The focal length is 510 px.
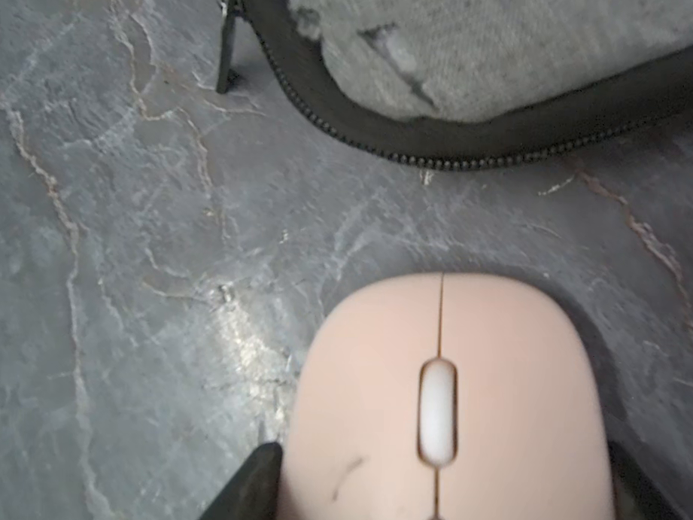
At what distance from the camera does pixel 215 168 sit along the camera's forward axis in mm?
134

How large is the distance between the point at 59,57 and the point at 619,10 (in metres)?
0.148

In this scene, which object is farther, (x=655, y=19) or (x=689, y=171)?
(x=689, y=171)

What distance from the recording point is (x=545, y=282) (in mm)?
106

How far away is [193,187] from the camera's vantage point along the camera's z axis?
134 millimetres

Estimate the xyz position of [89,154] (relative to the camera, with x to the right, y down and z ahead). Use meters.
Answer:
(-0.064, -0.026, 0.144)

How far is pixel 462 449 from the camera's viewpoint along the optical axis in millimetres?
82

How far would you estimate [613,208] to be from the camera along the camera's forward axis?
10.4 cm

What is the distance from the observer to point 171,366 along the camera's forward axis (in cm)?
12.5

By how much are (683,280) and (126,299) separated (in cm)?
12.6

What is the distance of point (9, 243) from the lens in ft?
0.472

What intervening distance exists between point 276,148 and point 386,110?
0.054 m

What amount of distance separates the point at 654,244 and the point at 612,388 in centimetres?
3.1

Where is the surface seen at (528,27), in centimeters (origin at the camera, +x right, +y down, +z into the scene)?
(3.0, -3.6, 7.7)

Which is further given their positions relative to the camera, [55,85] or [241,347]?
[55,85]

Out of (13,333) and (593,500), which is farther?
(13,333)

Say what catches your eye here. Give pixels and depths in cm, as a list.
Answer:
- dark floor [86, 166]: 14.3 cm
- pink mouse [445, 463]: 8.2 cm

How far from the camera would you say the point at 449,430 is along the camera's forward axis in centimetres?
8.4
